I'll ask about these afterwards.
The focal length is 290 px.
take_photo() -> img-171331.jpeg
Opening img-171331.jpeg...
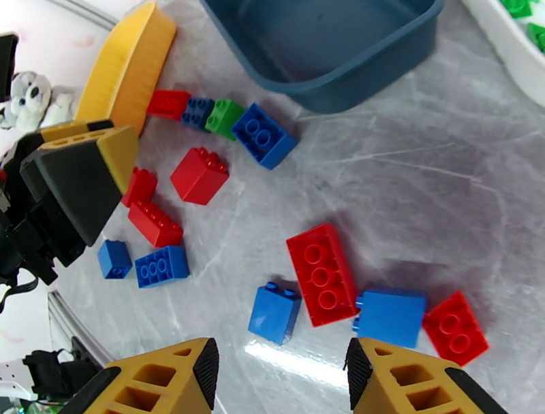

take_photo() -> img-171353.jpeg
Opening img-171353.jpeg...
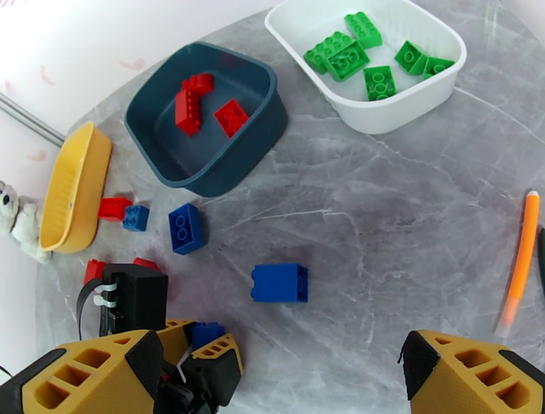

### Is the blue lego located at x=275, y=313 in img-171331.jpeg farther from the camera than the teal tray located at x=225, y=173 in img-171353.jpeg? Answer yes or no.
no

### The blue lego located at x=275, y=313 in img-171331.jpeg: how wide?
34 mm

